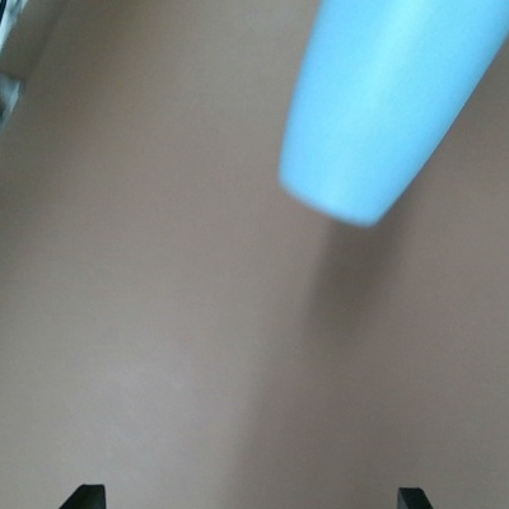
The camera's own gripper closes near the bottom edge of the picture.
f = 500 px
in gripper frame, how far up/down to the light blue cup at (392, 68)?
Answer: 168 mm up.
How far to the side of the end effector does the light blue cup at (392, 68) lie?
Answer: 60 mm right.
